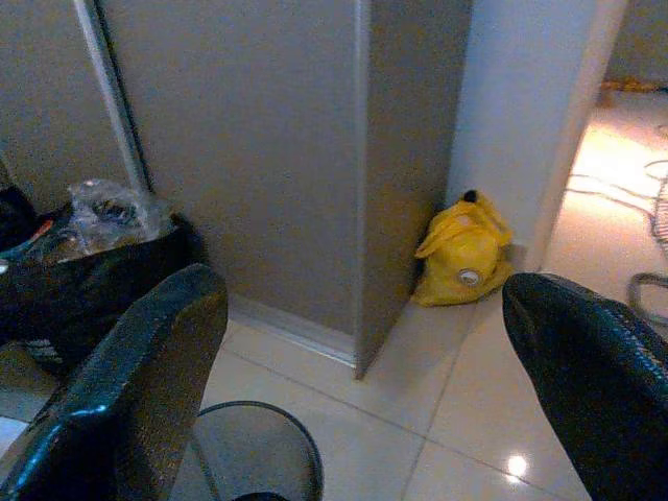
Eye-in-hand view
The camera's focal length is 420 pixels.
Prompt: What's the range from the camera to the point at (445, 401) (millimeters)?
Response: 912

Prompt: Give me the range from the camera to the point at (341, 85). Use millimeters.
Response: 657

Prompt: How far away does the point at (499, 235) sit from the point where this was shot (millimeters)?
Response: 1064

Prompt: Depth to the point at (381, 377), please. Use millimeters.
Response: 960

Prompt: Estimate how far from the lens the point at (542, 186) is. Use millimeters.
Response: 1107

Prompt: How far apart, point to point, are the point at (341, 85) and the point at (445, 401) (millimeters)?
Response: 679

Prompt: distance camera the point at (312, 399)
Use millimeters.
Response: 917

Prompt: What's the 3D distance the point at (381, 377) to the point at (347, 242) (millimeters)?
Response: 346

